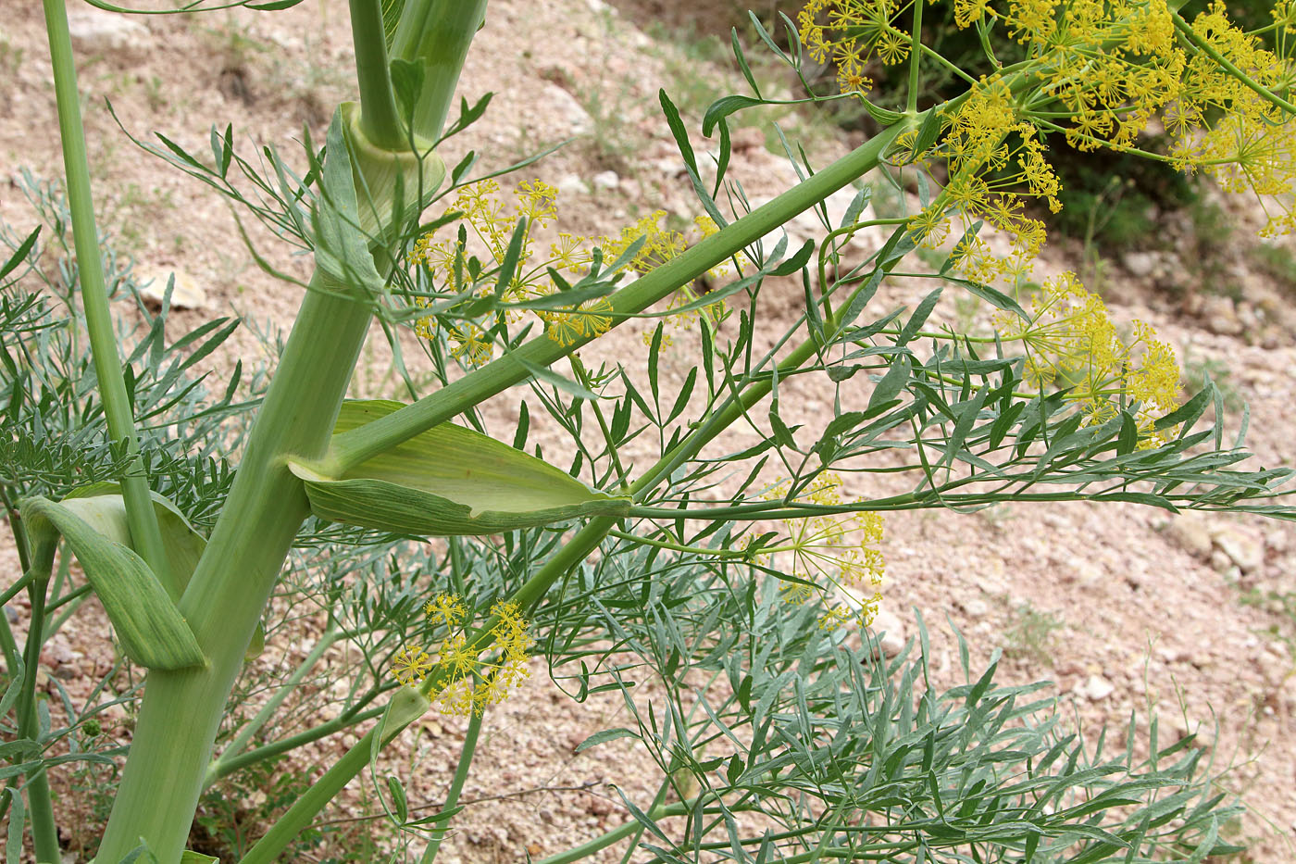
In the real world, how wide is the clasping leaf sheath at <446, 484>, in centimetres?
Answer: 4 centimetres
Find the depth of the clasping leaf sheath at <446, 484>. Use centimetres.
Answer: 58 centimetres
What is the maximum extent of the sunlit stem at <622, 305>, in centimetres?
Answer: 22 centimetres
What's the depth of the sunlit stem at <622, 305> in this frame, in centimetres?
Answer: 52 centimetres
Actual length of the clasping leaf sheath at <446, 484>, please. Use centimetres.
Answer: 12 centimetres
